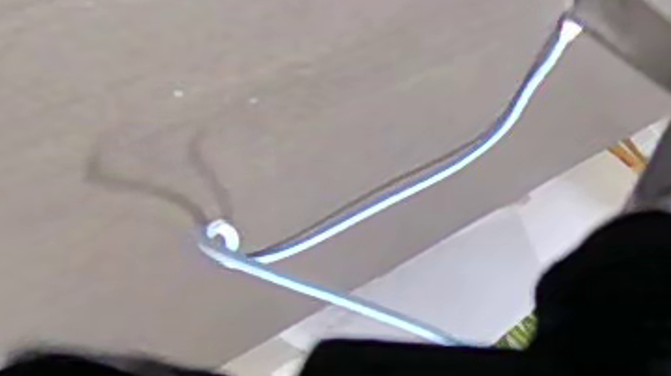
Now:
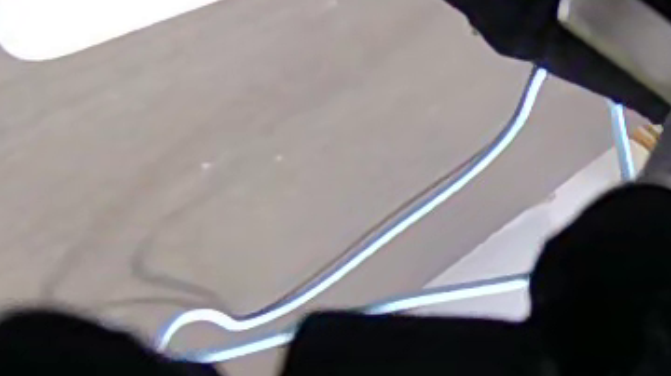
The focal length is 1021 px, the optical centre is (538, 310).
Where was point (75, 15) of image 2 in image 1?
out of view
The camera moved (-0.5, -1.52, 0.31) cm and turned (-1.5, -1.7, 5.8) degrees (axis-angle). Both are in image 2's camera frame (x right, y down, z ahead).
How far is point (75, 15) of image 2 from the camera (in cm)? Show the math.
Same point in image 1: out of view, so can't triangulate
Estimated depth ≈ 11.9 cm
